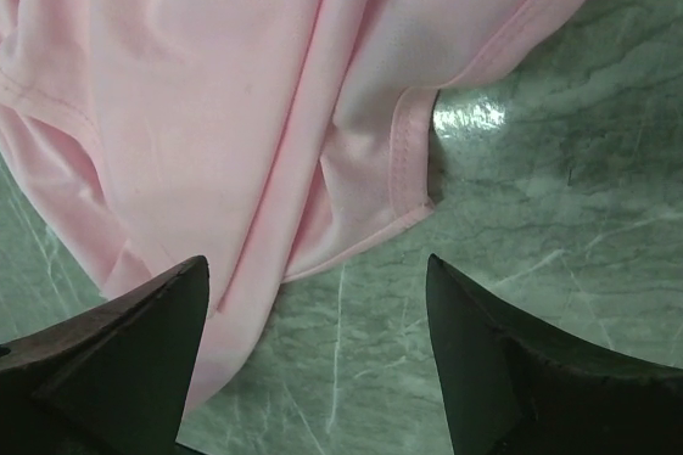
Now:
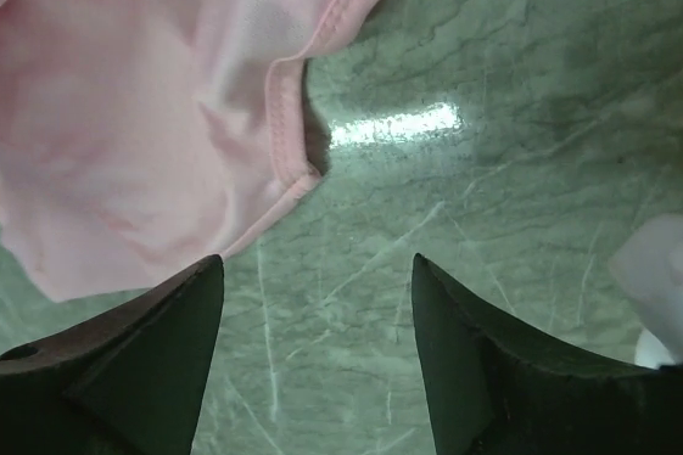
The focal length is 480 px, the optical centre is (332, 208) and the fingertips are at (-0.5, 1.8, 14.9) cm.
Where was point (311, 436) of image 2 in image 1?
[365, 452]
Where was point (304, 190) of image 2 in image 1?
[415, 220]
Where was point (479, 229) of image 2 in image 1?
[598, 282]
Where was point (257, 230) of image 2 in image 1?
[352, 252]
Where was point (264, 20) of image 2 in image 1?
[415, 46]
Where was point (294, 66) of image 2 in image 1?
[428, 94]
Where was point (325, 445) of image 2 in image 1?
out of view
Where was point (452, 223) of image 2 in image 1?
[567, 272]
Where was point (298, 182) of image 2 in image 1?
[411, 212]
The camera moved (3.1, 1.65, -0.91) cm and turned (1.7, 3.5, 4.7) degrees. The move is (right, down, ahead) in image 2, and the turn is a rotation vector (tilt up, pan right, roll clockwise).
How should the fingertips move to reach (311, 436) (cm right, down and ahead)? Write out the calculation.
Match in image 1: (365, 452)
Lens distortion: small
With the camera's turn undone = (365, 452) rotated by (-1.7, -3.5, -4.7) degrees = (357, 467)
Shift in x = 357 - 311 = 46 px
Pixels from centre = 357 - 332 = 25 px
Depth = (focal length * move right - pixels from centre * move ahead) / shift = (480 * 3.1 - 25 * (-0.91)) / 46 = (1488 - (-22.75)) / 46 = 1510.75 / 46 = 32.8 cm
Right of the camera = (x - centre x) * depth / focal length = (311 - 332) * 32.8 / 480 = -1.4 cm
Down from the camera = (y - centre y) * depth / focal length = (436 - 208) * 32.8 / 480 = 15.6 cm
From the fingertips = (right, down, depth) - fingertips = (-1.4, 15.6, 32.8) - (-0.5, 1.8, 14.9) = (-0.9, 13.8, 17.9) cm
Between the fingers? no
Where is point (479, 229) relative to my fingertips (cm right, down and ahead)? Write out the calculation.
Match in image 1: (598, 282)
Lens distortion: small
With the camera's turn undone = (598, 282) rotated by (-1.7, -3.5, -4.7) degrees = (567, 274)
Shift in x = 567 - 479 = 88 px
Pixels from centre = 567 - 332 = 235 px
Depth = (focal length * move right - pixels from centre * move ahead) / shift = (480 * 3.1 - 235 * (-0.91)) / 88 = (1488 - (-213.85)) / 88 = 1701.85 / 88 = 19.3 cm
Right of the camera = (x - centre x) * depth / focal length = (479 - 332) * 19.3 / 480 = 5.9 cm
Down from the camera = (y - centre y) * depth / focal length = (229 - 208) * 19.3 / 480 = 0.8 cm
From the fingertips = (right, down, depth) - fingertips = (5.9, 0.8, 19.3) - (-0.5, 1.8, 14.9) = (6.4, -1.0, 4.4) cm
Between the fingers? no
